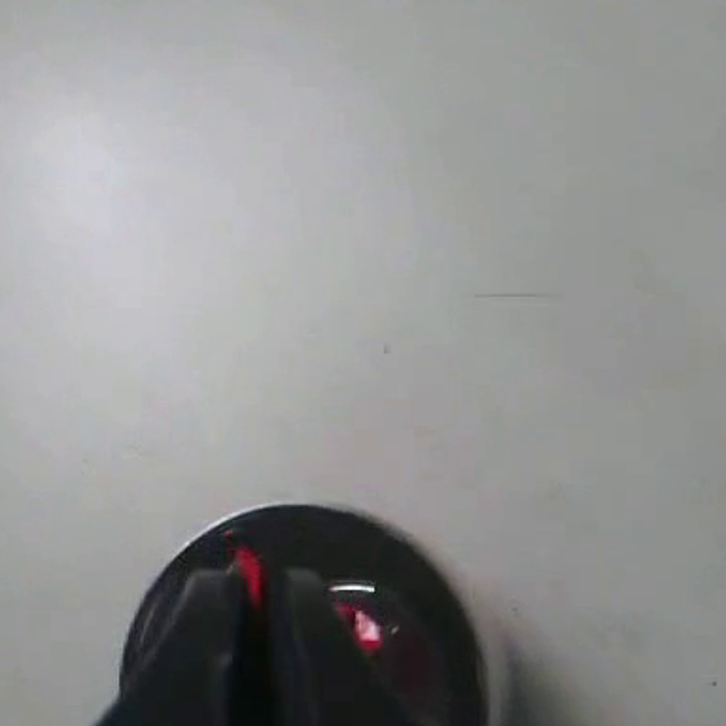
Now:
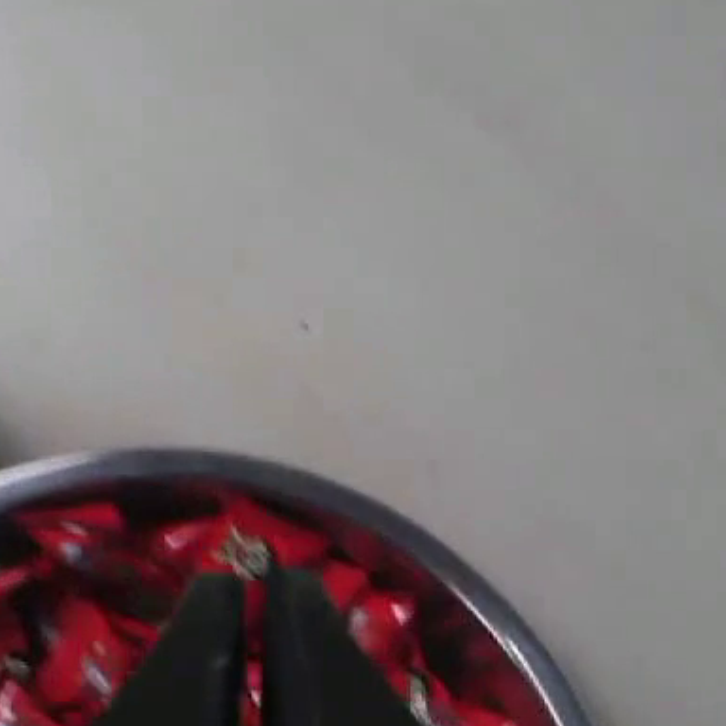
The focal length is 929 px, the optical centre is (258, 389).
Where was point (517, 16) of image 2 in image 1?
out of view
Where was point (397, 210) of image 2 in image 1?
out of view
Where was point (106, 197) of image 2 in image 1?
out of view
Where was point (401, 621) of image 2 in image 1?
out of view
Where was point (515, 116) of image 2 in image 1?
out of view
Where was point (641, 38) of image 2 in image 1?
out of view
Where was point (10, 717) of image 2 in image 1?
out of view
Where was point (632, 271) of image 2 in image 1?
out of view
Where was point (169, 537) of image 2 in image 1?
out of view
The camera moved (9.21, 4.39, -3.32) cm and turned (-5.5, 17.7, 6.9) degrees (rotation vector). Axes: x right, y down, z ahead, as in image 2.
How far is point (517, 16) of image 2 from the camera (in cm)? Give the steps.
Same point in image 1: out of view, so can't triangulate
Depth by eye ≈ 30.4 cm
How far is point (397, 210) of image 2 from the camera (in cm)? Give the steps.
Same point in image 1: out of view, so can't triangulate
Depth by eye ≈ 29.0 cm
